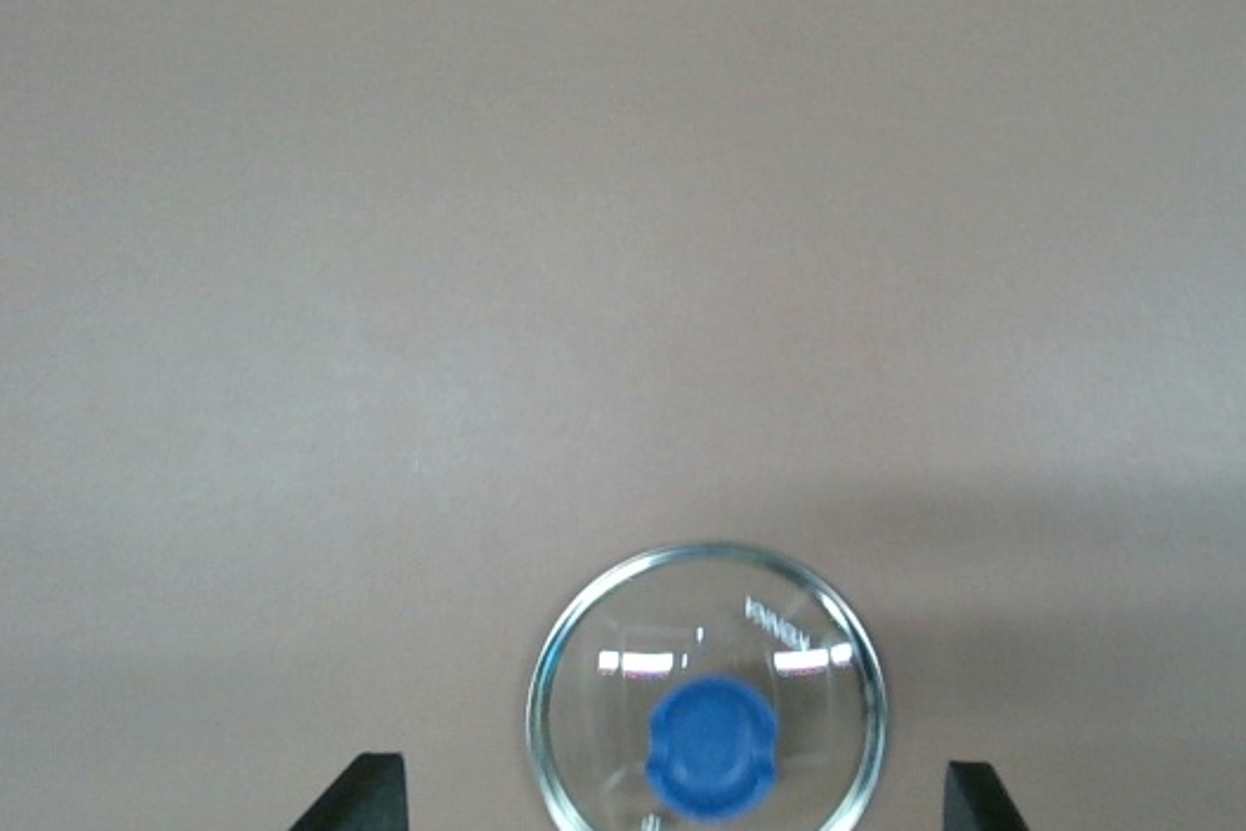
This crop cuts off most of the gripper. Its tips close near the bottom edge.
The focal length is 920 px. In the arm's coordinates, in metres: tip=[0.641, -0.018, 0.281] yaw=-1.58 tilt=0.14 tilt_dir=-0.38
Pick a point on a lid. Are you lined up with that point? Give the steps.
Lid: at (709, 716)
Spot straight below the gripper: (686, 619)
Offset right in the image ≈ 0.009 m
Offset up in the image ≈ -0.034 m
Image right, in the arm's axes = (cos(yaw), sin(yaw)) = (cos(-1.58), sin(-1.58)) = (-0.009, -1.000)
Image up, in the arm's axes = (-sin(yaw), cos(yaw)) = (1.000, -0.009)
Move = offset right × image right + offset up × image up = 0.009 × (-0.009, -1.000) + (-0.034) × (1.000, -0.009) = (-0.034, -0.009) m
Goal = tip + move = (0.641, -0.018) + (-0.034, -0.009) = (0.607, -0.027) m
Distance to move = √((-0.034)² + (-0.009)²) = 0.035 m
Lined up (within 0.02 m)? 0.035 ≥ 0.02, so no
